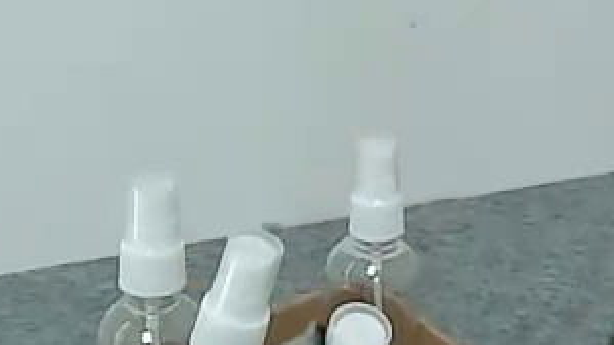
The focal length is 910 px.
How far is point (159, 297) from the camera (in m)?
0.36
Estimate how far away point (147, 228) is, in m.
0.35
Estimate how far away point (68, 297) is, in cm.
54.5
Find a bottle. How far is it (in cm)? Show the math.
Pixel: (228, 333)
Edge pixels: (197, 314), (263, 340)
Span in the image = sqrt((263 - 197)**2 + (340 - 314)**2) = 71 px
Actual span ~ 2.5 cm
Distance from the camera = focal length * actual span / span in the image = 910 * 2.5 / 71 = 32.0 cm
